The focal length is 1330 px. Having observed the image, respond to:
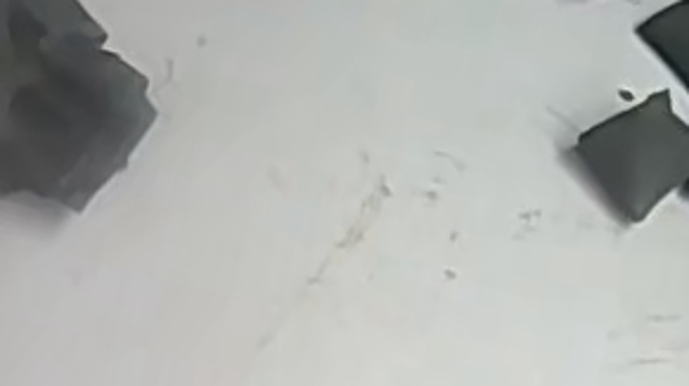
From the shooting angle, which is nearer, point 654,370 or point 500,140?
point 654,370

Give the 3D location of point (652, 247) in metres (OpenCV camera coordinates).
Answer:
(0.107, 0.019, 0.465)

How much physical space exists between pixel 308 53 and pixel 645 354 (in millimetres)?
167

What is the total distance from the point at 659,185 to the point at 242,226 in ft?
0.486

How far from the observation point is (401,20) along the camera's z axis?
514 millimetres

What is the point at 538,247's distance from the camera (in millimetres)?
464

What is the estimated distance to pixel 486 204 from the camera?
47.2 centimetres

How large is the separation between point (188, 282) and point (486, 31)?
0.508 ft

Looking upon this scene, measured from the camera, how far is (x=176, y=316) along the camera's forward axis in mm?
446

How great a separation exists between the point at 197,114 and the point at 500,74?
115 millimetres

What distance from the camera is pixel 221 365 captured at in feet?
1.430

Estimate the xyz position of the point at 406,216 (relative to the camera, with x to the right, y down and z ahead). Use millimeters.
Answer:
(22, 8, 468)

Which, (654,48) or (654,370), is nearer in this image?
(654,370)

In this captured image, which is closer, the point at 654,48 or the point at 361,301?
the point at 361,301

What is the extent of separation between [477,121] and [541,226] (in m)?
0.048

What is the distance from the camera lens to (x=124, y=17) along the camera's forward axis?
50.2 cm

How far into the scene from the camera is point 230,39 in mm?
505

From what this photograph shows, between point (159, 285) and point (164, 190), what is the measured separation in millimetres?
36

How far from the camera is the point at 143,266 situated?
1.490 feet

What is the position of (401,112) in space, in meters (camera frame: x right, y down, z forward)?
(0.021, -0.030, 0.492)

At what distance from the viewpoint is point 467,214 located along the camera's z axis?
1.542 ft
